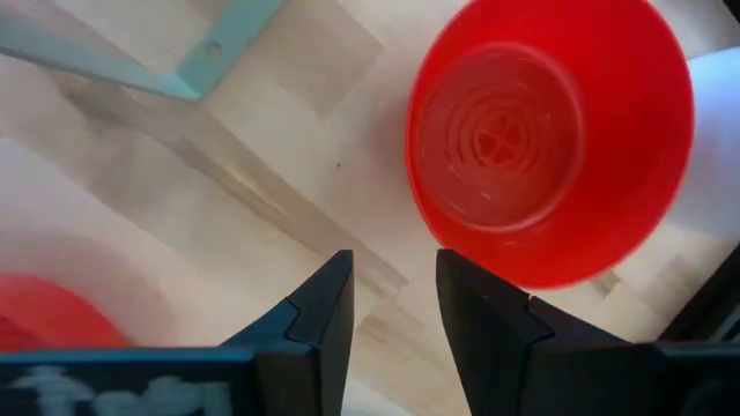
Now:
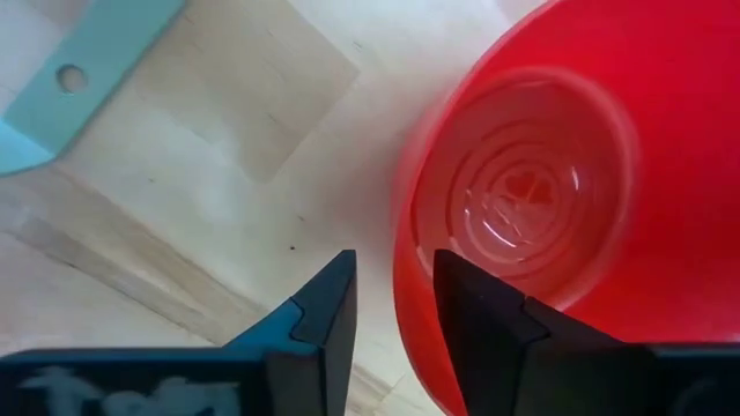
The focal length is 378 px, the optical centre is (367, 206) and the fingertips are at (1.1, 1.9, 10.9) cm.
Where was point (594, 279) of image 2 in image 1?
[561, 199]
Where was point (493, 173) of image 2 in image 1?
[475, 118]
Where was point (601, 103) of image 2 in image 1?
[551, 68]
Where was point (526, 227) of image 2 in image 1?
[506, 155]
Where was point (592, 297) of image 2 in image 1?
[562, 208]
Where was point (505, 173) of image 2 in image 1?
[485, 118]
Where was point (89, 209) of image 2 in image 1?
[215, 133]
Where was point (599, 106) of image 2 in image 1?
[550, 70]
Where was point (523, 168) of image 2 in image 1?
[497, 113]
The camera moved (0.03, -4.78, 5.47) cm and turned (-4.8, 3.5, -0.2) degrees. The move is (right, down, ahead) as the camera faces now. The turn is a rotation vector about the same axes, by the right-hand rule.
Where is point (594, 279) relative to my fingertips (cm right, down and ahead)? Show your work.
Match in image 1: (561, 199)
Lens distortion: small
Without the rotation = (561, 199) rotated by (4.8, -3.5, 0.2) degrees = (534, 168)
Disparity in y = 168 − 279 = -111 px
Pixels from centre = 168 − 206 = -38 px
Depth = (focal length × move down − pixels from centre × move ahead) ÷ disparity = (378 × (-4.78) − (-38) × 5.47) ÷ (-111) = (-1806.84 − (-207.86)) ÷ (-111) = -1598.98 ÷ (-111) = 14.4 cm
Right of the camera ≈ 8.8 cm
Down from the camera ≈ 2.8 cm
Offset = (right, down, depth) − fingertips = (8.8, 2.8, 14.4) − (1.1, 1.9, 10.9) = (7.7, 0.9, 3.5) cm
Between the fingers? no
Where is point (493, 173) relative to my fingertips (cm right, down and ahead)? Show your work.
Match in image 1: (475, 118)
Lens distortion: small
Without the rotation = (475, 118) rotated by (4.8, -3.5, 0.2) degrees = (453, 86)
Disparity in y = 86 − 173 = -87 px
Pixels from centre = 86 − 206 = -120 px
Depth = (focal length × move down − pixels from centre × move ahead) ÷ disparity = (378 × (-4.78) − (-120) × 5.47) ÷ (-87) = (-1806.84 − (-656.4)) ÷ (-87) = -1150.44 ÷ (-87) = 13.2 cm
Right of the camera = (x − centre x) × depth ÷ focal length = (493 − 367) × 13.2 ÷ 378 = 4.4 cm
Down from the camera = (y − centre y) × depth ÷ focal length = (173 − 206) × 13.2 ÷ 378 = -1.2 cm
Offset = (right, down, depth) − fingertips = (4.4, -1.2, 13.2) − (1.1, 1.9, 10.9) = (3.3, -3.1, 2.3) cm
Between the fingers? no
